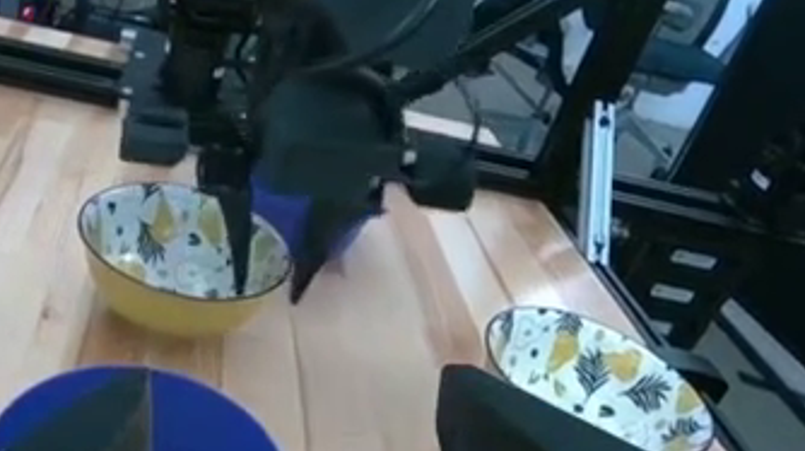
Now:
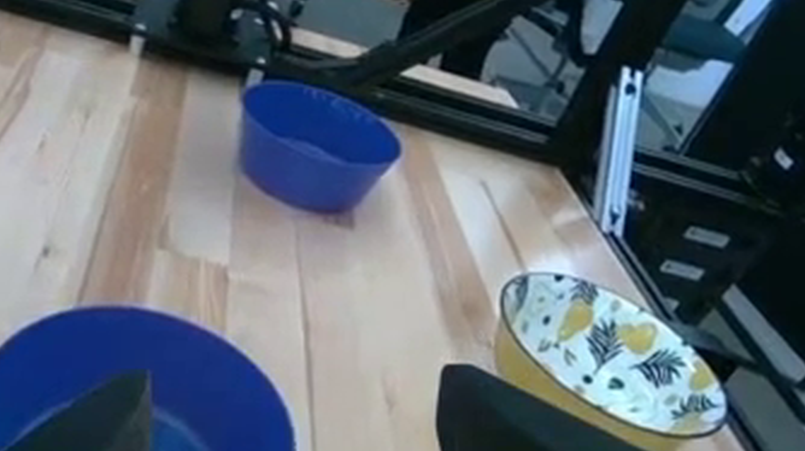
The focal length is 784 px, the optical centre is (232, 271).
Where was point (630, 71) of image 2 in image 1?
[602, 104]
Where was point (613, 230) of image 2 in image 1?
[598, 259]
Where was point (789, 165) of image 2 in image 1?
[766, 185]
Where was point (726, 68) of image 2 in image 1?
[708, 90]
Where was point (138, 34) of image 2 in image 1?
[125, 98]
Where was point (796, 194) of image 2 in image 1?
[776, 213]
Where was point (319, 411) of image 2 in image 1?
out of view
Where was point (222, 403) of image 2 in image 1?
out of view
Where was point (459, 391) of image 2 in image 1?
on the gripper
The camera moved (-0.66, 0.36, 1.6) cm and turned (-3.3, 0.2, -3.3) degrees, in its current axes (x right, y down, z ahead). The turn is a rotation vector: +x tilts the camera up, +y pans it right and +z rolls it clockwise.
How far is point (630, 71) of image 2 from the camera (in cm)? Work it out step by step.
Same point in image 1: (602, 104)
Lens distortion: small
With the camera's turn undone = (602, 104) rotated by (3.3, -0.2, 3.3) degrees = (614, 78)
Shift in x = 614 - 630 = -16 px
Pixels from centre = 614 - 232 = 382 px
Depth = (focal length * move right - pixels from centre * move ahead) / shift = (784 * (-0.66) - 382 * 1.6) / (-16) = (-517.44 - 611.2) / (-16) = -1128.64 / (-16) = 70.5 cm
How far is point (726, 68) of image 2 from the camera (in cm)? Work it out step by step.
Same point in image 1: (708, 90)
Lens distortion: small
With the camera's turn undone = (708, 90) rotated by (3.3, -0.2, 3.3) degrees = (722, 70)
Shift in x = 722 - 726 = -4 px, too small to triangulate
Depth by eye: about 309.0 cm
